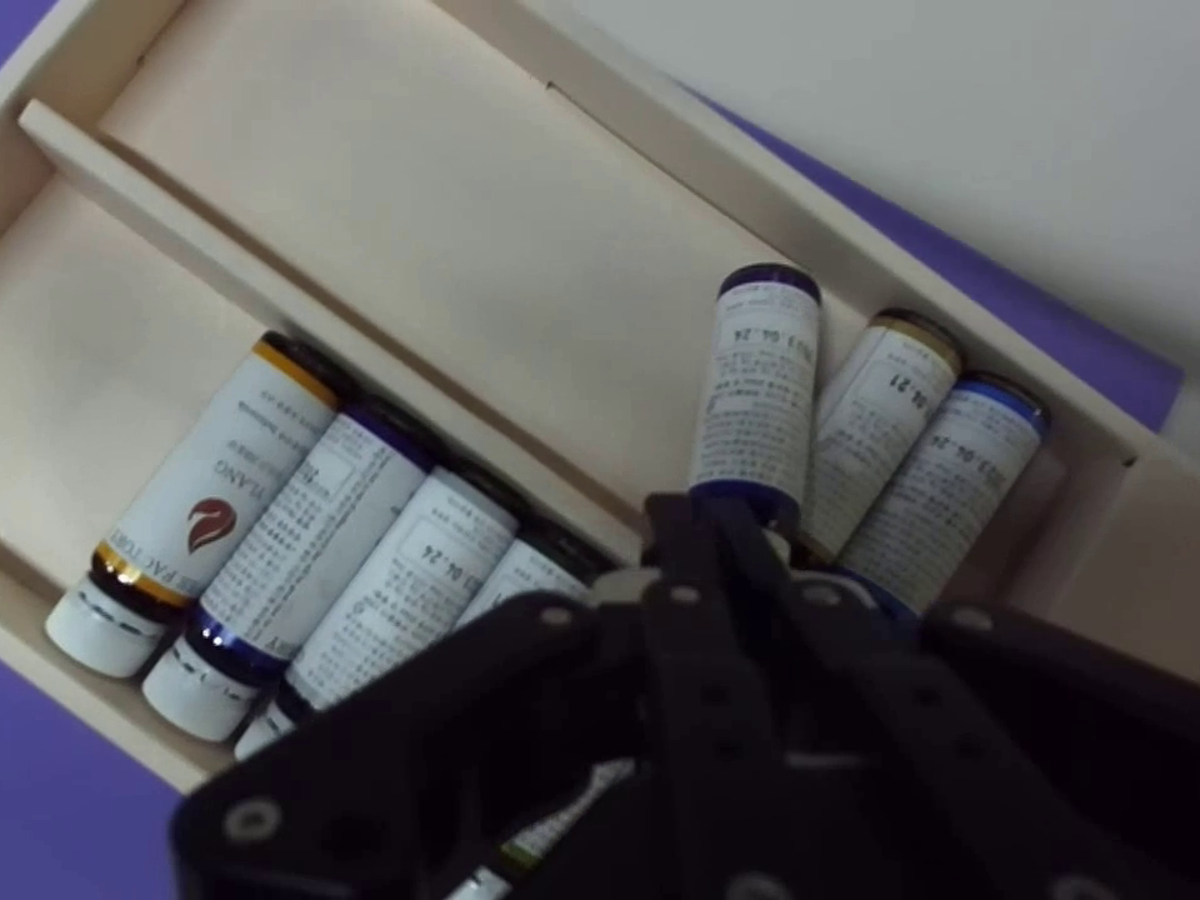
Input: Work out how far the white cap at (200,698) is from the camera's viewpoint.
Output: 190 mm
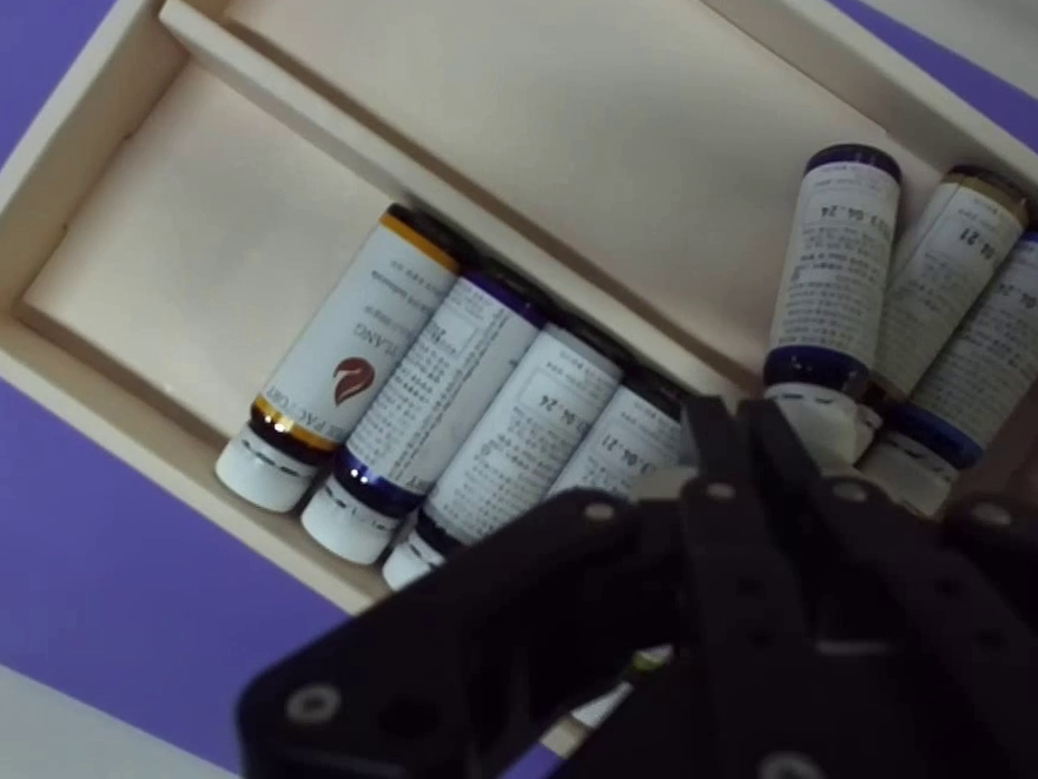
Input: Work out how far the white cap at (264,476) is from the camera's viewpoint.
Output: 204 mm
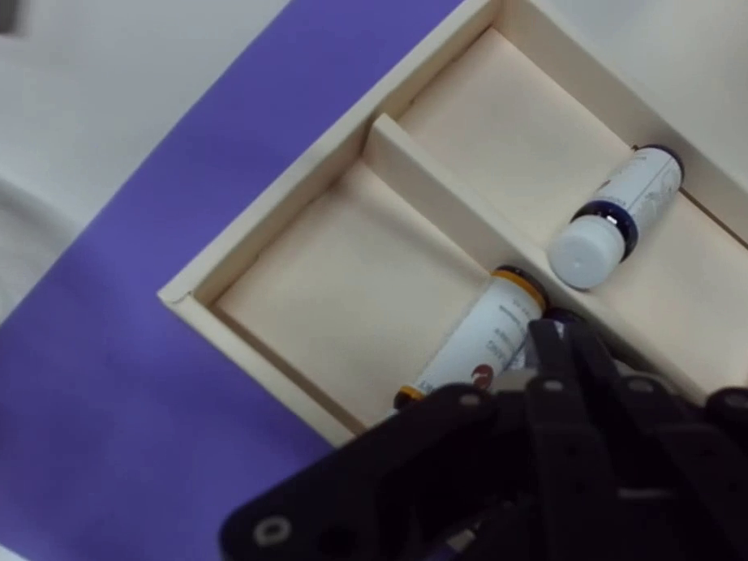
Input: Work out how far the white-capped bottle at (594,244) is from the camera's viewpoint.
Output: 202 mm
